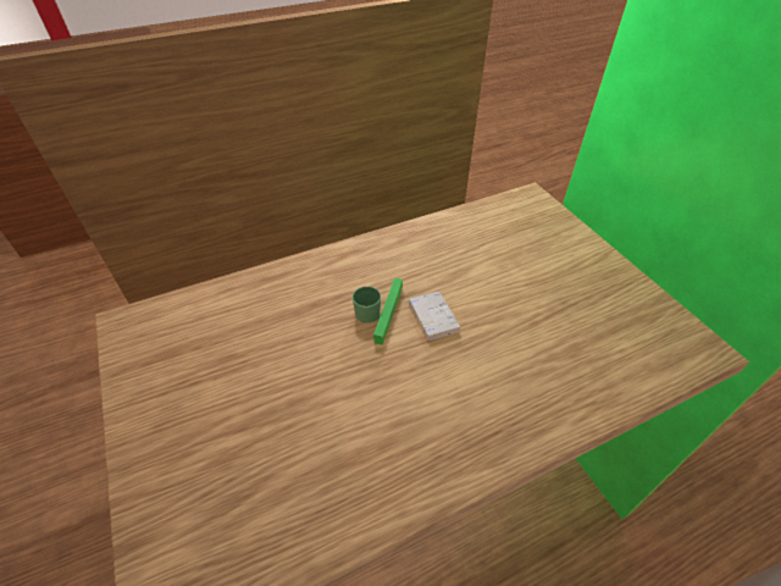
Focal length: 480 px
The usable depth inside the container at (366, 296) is 38 millimetres.
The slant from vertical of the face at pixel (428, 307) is 90°.
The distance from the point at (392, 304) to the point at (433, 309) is 68 millimetres.
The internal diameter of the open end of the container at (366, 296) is 42 millimetres.
